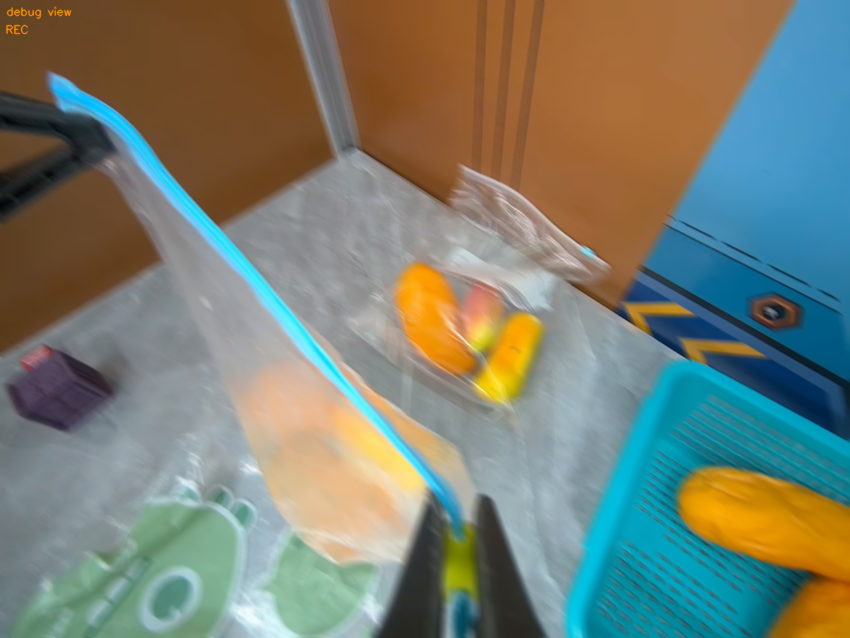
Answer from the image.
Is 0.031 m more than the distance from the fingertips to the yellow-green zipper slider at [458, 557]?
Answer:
Yep.
